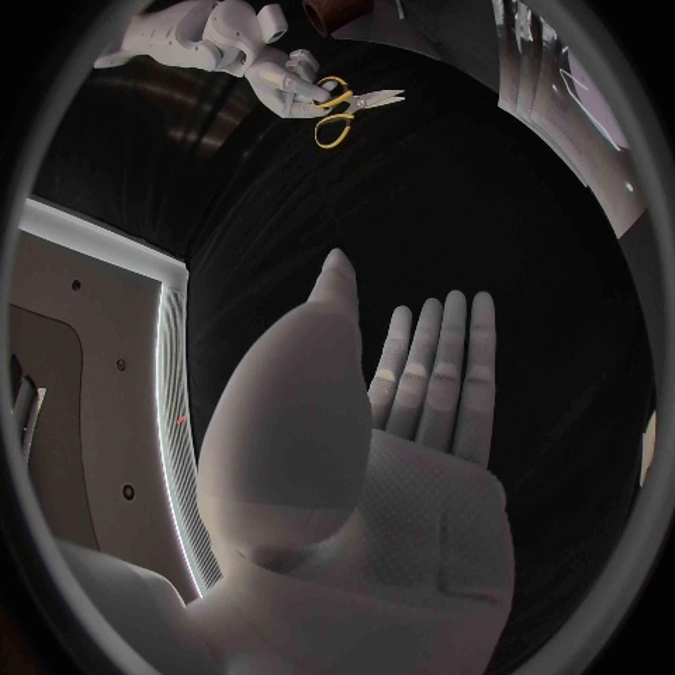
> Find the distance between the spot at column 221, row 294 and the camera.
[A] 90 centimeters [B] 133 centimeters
A
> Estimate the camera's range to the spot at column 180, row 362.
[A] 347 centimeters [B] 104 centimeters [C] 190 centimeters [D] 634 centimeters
B
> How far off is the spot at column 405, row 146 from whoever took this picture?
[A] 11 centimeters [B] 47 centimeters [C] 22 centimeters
B
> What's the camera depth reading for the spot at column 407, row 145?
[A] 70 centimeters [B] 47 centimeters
B
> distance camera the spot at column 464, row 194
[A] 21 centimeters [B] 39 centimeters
B
